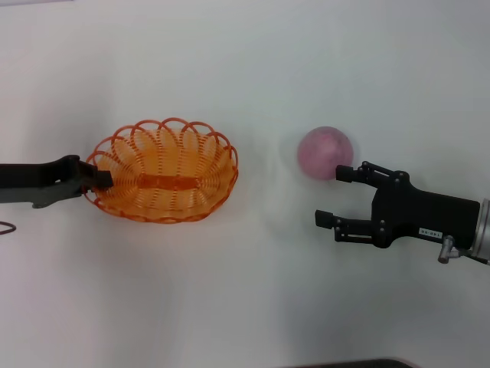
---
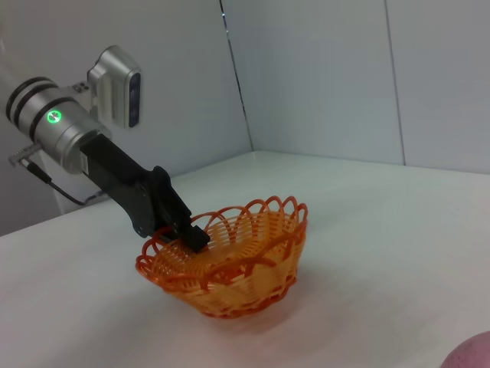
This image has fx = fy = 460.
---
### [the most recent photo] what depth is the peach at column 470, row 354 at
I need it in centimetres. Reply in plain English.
Its depth is about 22.0 cm.

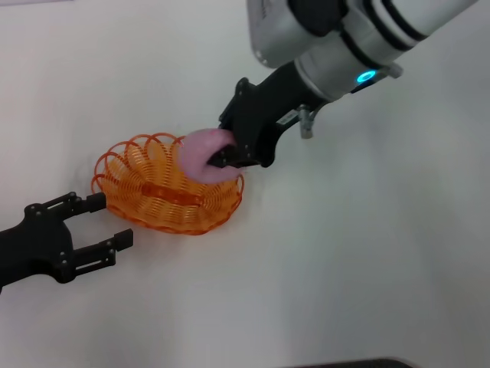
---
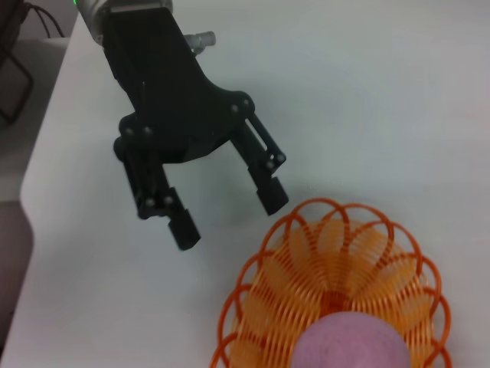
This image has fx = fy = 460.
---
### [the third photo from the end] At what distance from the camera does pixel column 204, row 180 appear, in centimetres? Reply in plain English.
Looks like 81.6 cm.

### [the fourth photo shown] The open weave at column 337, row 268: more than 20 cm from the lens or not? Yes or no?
yes

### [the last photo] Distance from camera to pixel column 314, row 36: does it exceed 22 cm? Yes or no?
yes

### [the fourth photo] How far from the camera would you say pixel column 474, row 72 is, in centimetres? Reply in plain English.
Somewhere near 47.0 cm.

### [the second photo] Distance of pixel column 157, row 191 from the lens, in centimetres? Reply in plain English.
Its depth is about 37.0 cm.

